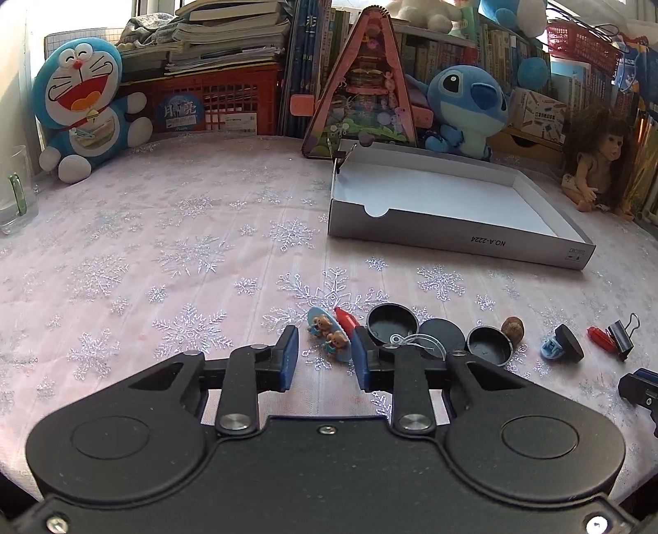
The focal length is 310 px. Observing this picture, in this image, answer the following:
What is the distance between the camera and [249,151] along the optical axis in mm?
442

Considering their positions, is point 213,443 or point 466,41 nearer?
point 213,443

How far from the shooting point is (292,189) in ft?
1.130

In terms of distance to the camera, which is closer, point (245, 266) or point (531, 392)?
point (531, 392)

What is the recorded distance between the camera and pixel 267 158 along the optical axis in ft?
1.384

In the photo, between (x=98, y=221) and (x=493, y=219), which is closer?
(x=98, y=221)

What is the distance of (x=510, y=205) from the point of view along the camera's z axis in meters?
0.377

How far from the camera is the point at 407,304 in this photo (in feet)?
0.699

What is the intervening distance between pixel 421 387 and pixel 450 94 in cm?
46.9

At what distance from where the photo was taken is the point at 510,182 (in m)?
0.431

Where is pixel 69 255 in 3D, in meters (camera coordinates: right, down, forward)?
(-0.249, -0.003, 0.219)

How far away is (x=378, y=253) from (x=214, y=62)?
17.06 inches

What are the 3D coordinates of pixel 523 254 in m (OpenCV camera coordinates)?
(0.195, -0.004, 0.259)

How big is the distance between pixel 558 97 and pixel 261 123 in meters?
0.663

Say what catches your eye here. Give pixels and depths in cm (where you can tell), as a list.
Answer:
- black binder clip (620,338)
- white cardboard tray (452,236): 25.7 cm
- flat black lid (440,335): 18.4 cm
- red clip (344,319): 18.3 cm
- blue bear clip (329,335): 17.5 cm
- brown nut (512,327): 17.8 cm

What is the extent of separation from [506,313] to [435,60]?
1.660 ft

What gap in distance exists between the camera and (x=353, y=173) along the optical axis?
0.396 metres

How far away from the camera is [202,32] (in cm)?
38.9
